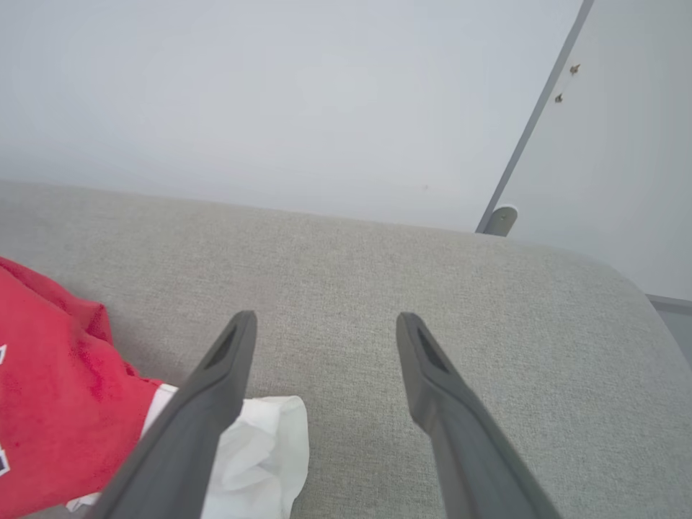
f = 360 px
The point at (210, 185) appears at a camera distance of 561mm.
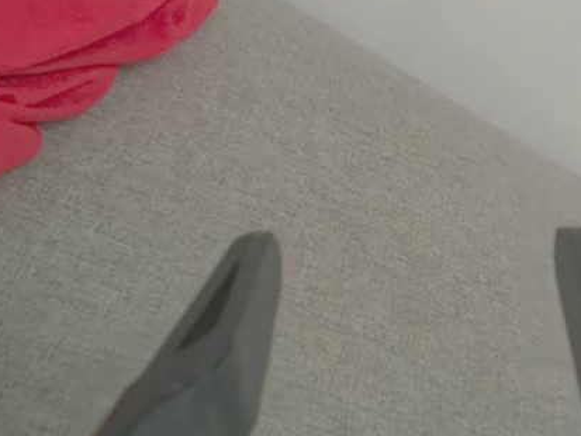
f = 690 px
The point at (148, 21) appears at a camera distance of 270mm.
